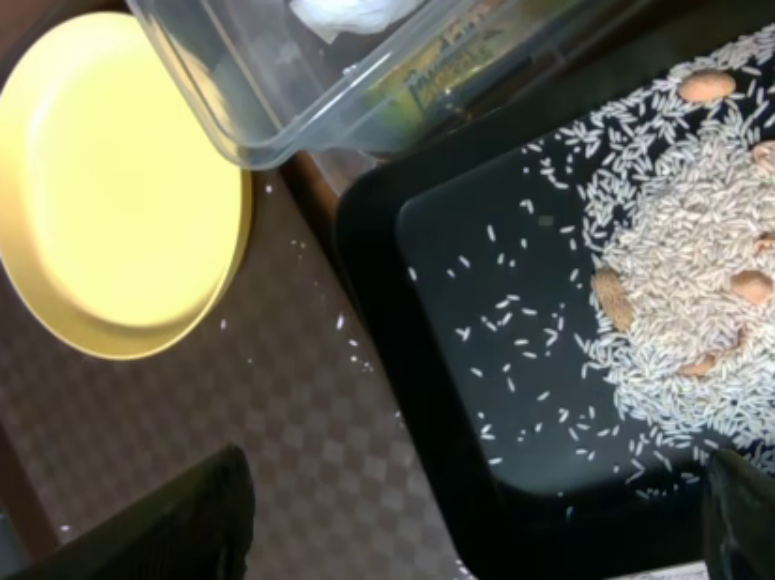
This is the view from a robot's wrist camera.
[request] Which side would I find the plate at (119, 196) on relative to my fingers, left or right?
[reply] left
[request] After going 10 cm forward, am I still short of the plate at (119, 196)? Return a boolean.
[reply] true
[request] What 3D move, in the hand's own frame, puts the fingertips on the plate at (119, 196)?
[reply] 20.2 cm to the left, 2.9 cm down and 26.1 cm forward
